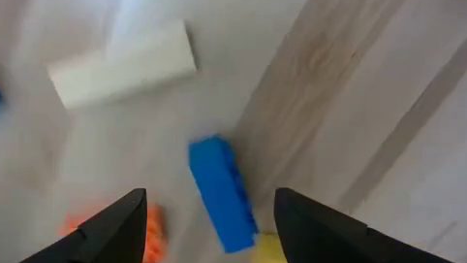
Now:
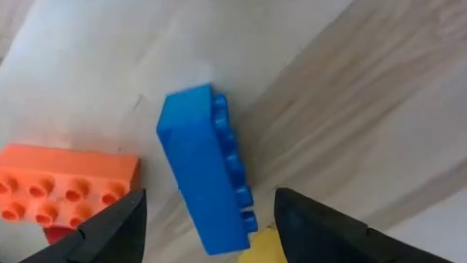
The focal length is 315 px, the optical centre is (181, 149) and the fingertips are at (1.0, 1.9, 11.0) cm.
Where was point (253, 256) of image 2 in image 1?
[258, 252]
